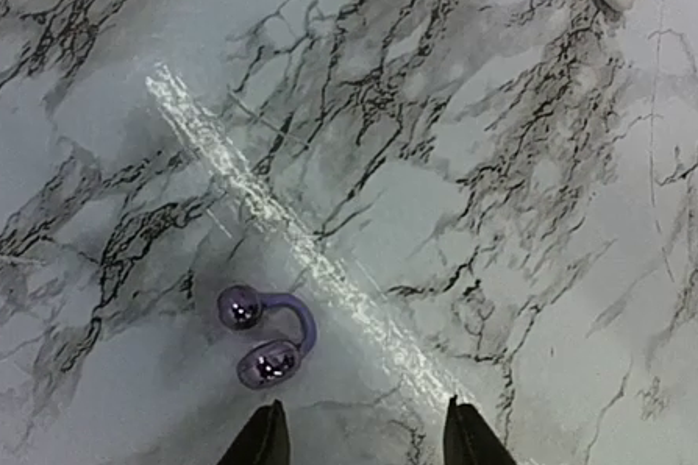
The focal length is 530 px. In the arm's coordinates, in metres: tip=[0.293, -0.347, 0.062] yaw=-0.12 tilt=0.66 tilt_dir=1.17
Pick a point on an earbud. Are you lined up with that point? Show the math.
Earbud: pixel (274, 362)
Going straight down, the gripper lands at: (328, 375)
Error right in the image ≈ -0.016 m
Error up in the image ≈ 0.004 m
Image right, in the arm's axes = (cos(yaw), sin(yaw)) = (cos(-0.12), sin(-0.12)) = (0.993, -0.120)
Image up, in the arm's axes = (-sin(yaw), cos(yaw)) = (0.120, 0.993)
Move = error right * image right + error up * image up = -0.016 * (0.993, -0.120) + 0.004 * (0.120, 0.993) = (-0.015, 0.006) m
New position = tip + move = (0.293, -0.347) + (-0.015, 0.006) = (0.278, -0.341) m
Length of the move = sqrt((-0.015)^2 + 0.006^2) = 0.016 m
Lined up (within 0.02 m)? 0.016 < 0.02, so yes
